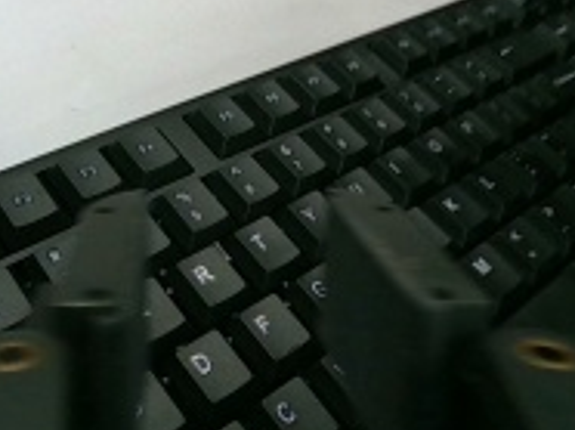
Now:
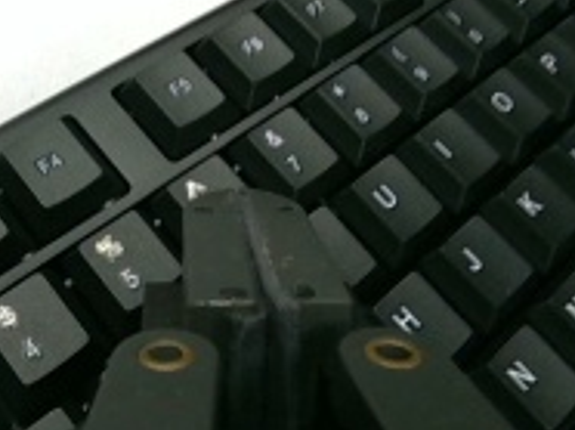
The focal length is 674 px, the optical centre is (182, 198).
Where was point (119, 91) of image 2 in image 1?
[187, 116]
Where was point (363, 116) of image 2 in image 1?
[343, 144]
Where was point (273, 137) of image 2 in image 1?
[285, 149]
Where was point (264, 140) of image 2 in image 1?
[279, 151]
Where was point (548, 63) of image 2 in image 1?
[467, 127]
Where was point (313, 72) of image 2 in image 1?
[312, 118]
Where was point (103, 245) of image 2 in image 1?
[180, 195]
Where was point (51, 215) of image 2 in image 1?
[149, 175]
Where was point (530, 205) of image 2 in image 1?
[451, 205]
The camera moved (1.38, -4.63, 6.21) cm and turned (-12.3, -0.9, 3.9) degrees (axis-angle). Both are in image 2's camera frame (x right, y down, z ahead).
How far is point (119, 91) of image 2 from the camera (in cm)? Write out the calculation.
Match in image 1: (187, 116)
Lens distortion: small
Without the rotation = (187, 116) rotated by (12.3, 0.9, -3.9) degrees = (187, -38)
Parallax in y = -38 − 91 = -129 px
Pixels from centre = -38 − 198 = -236 px
Depth = (focal length × move down − pixels from centre × move ahead) / parallax = (674 × (-4.63) − (-236) × 6.21) / (-129) = (-3120.62 − (-1465.56)) / (-129) = -1655.06 / (-129) = 12.8 cm
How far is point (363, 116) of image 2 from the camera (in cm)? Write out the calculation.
Match in image 1: (343, 144)
Lens distortion: small
Without the rotation = (343, 144) rotated by (12.3, 0.9, -3.9) degrees = (352, -19)
Parallax in y = -19 − 116 = -135 px
Pixels from centre = -19 − 198 = -217 px
Depth = (focal length × move down − pixels from centre × move ahead) / parallax = (674 × (-4.63) − (-217) × 6.21) / (-135) = (-3120.62 − (-1347.57)) / (-135) = -1773.05 / (-135) = 13.1 cm
